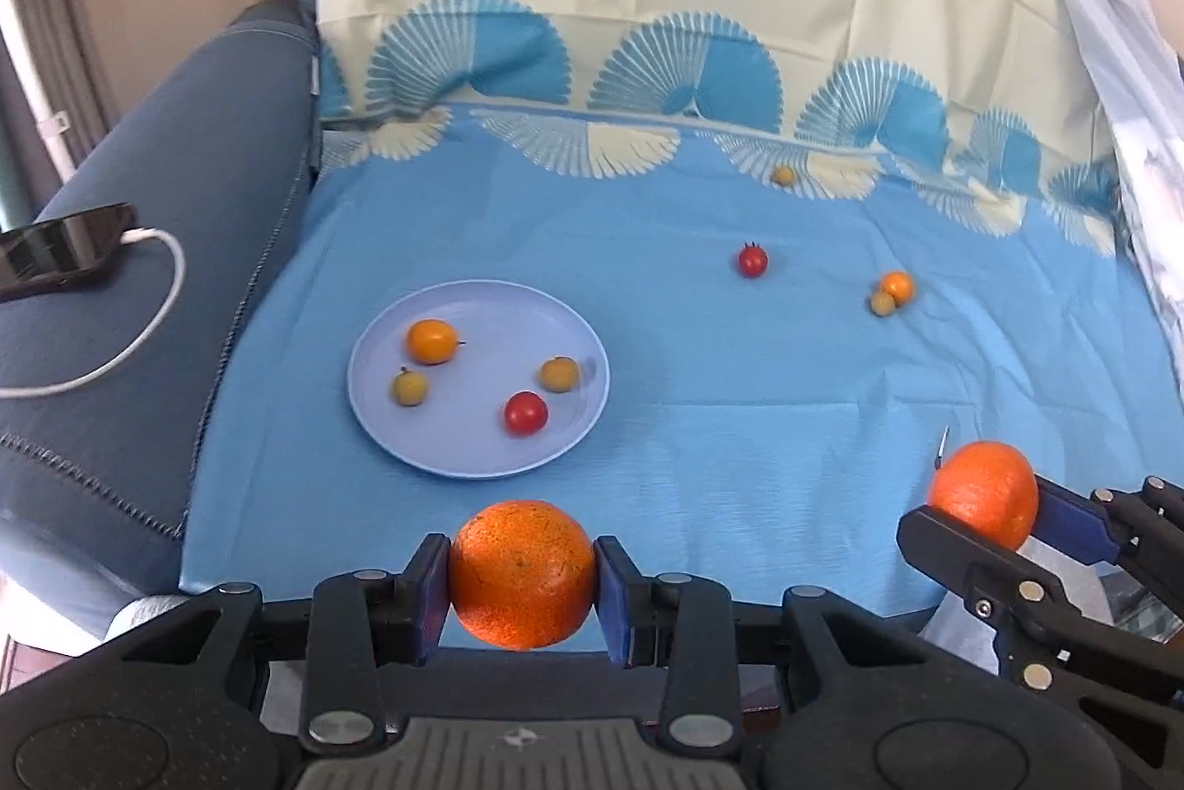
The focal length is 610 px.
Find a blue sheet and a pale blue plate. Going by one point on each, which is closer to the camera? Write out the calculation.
Blue sheet: pixel (750, 379), depth ≈ 47.4 cm
Pale blue plate: pixel (378, 419), depth ≈ 42.0 cm
Depths: 42.0 < 47.4
Answer: pale blue plate
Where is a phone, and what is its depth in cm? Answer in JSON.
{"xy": [40, 255], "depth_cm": 30.0}
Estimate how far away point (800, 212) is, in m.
0.624
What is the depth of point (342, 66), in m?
0.621
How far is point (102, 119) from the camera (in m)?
0.779
